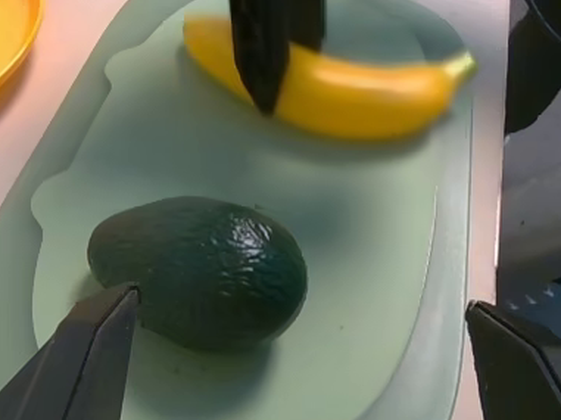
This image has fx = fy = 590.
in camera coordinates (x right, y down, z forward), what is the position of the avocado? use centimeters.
(-1.3, -0.5, 20.4)
